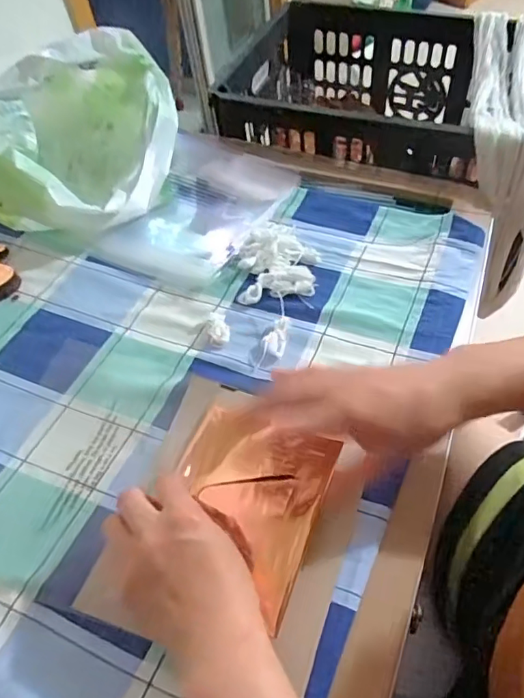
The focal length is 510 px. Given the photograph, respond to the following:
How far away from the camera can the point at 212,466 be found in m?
0.384

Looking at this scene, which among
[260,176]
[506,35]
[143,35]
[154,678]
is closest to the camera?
[154,678]

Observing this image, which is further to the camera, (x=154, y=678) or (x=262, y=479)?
(x=262, y=479)

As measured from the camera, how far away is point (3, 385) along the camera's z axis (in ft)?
1.520

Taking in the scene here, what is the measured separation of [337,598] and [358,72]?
0.813 meters

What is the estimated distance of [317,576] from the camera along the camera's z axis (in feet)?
1.075

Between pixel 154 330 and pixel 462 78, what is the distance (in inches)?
25.47

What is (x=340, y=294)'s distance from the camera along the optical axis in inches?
19.39

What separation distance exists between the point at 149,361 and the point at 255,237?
0.174 metres

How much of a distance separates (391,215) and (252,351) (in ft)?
0.799

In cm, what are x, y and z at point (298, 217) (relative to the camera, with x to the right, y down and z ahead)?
(4.3, -14.9, 57.9)

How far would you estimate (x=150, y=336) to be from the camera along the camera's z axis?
48.2 centimetres

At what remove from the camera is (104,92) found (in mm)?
702

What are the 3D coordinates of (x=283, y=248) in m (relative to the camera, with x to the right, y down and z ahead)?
(0.023, -0.102, 0.518)

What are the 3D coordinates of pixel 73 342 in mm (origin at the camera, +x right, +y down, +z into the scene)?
(-175, -6, 485)

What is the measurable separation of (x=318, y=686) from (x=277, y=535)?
0.094 meters

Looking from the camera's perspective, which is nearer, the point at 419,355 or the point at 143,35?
the point at 419,355

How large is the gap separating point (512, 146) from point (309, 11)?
1.453 feet

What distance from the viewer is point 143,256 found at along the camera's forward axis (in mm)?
546

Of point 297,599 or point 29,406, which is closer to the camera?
point 297,599

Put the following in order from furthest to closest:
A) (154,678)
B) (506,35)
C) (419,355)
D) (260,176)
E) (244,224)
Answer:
(506,35) → (260,176) → (244,224) → (419,355) → (154,678)

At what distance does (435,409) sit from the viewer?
0.984 ft

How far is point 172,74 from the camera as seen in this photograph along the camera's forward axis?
227.2 cm
